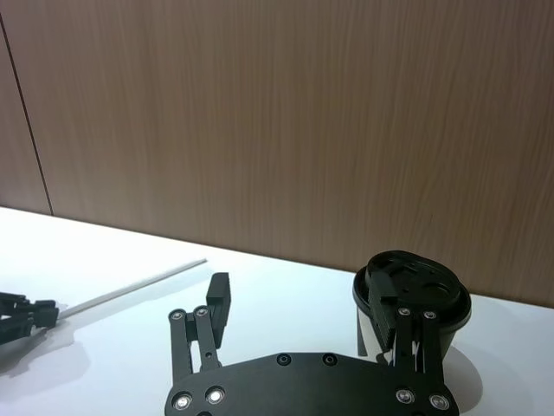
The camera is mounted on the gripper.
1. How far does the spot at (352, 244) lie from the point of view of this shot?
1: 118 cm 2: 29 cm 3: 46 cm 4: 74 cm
3
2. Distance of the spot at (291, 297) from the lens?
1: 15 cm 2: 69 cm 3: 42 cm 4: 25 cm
3
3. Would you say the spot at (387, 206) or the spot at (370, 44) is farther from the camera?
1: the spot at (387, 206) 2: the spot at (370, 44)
1
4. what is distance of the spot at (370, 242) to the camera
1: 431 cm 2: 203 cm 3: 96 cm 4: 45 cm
4
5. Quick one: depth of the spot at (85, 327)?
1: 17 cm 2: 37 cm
2
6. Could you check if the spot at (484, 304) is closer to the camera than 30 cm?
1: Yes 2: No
2
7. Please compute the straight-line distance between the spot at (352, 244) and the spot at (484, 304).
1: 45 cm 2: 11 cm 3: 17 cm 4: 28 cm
3
